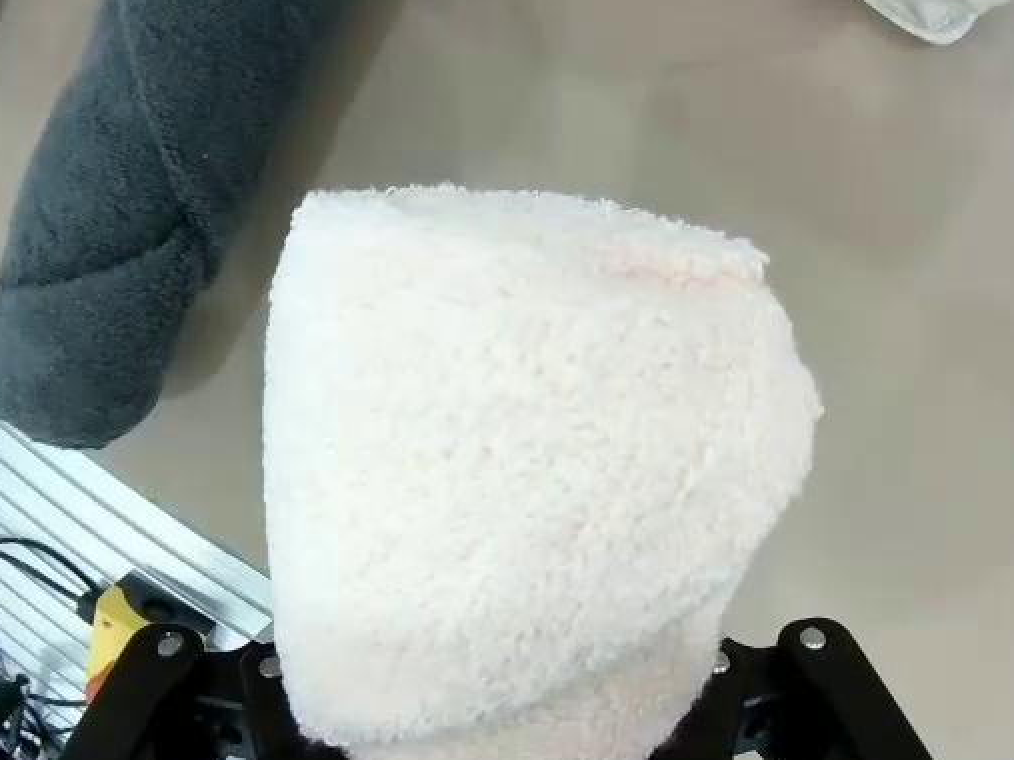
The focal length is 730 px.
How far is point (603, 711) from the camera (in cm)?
8.7
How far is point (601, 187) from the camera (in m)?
0.239
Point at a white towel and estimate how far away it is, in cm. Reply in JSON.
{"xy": [541, 415], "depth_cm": 8.0}
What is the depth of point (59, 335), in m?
0.199
